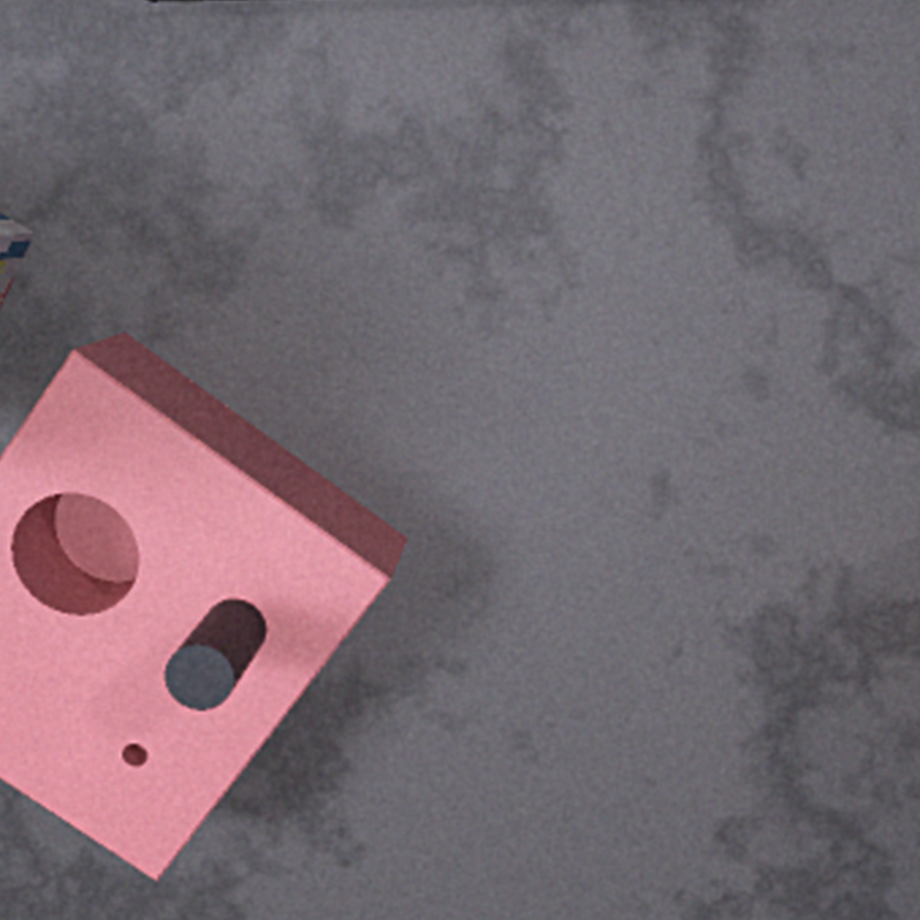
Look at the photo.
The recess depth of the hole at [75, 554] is 0.019m.
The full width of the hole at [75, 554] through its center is 0.021m.
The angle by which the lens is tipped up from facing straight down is 12 deg.
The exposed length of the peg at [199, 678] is 0.023m.
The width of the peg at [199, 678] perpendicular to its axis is 0.010m.
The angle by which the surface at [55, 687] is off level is 0 deg.
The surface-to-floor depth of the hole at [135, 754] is 0.007m.
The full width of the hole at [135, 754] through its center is 0.004m.
